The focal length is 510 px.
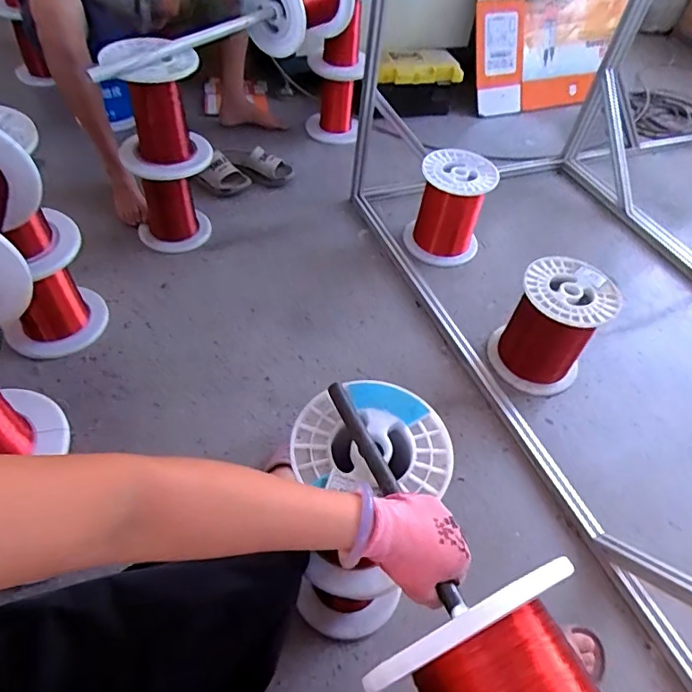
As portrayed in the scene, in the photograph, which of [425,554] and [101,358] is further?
[101,358]

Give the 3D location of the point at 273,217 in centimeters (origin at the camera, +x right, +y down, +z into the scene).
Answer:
(-21.4, -37.6, 148.3)

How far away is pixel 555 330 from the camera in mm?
1043

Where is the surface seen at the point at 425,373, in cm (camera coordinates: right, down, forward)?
(17.7, 6.1, 113.5)

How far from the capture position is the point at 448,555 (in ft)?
1.407

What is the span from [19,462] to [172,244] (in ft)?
3.609

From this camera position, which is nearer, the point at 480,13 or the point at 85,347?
the point at 85,347

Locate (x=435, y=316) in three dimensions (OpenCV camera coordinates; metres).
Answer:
(0.229, -0.076, 1.288)

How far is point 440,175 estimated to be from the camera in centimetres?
128.9

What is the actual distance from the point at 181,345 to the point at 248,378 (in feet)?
0.608

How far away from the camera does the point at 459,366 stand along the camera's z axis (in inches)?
46.80

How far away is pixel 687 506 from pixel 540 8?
1.749 metres

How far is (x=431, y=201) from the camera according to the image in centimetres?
133.5

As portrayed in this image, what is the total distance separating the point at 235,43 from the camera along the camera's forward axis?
1.640 m

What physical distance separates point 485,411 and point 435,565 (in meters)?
0.731

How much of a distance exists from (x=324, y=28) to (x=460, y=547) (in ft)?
4.676

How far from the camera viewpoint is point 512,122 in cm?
200.8

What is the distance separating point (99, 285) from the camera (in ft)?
4.029

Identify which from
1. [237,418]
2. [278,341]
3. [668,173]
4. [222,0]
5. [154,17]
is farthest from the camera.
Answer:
[668,173]

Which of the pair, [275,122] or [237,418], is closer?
[237,418]

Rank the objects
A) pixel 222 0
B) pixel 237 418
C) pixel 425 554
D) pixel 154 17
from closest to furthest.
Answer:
1. pixel 425 554
2. pixel 237 418
3. pixel 154 17
4. pixel 222 0

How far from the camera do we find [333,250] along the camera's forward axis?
141.8 centimetres

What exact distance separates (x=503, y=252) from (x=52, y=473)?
52.64 inches
